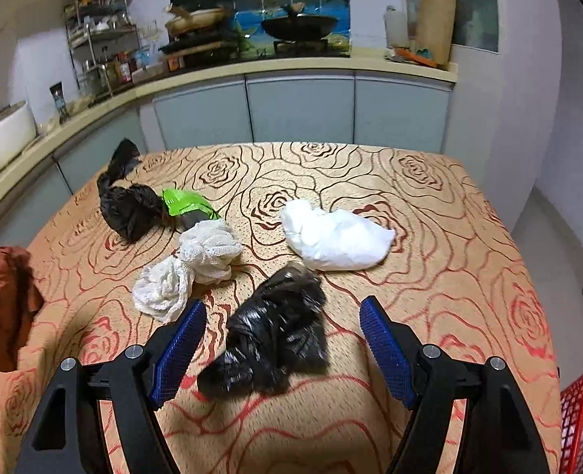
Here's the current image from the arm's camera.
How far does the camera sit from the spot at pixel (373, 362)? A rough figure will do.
5 inches

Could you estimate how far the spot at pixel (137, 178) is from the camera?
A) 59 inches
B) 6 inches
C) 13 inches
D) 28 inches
C)

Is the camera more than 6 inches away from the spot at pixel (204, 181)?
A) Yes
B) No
A)

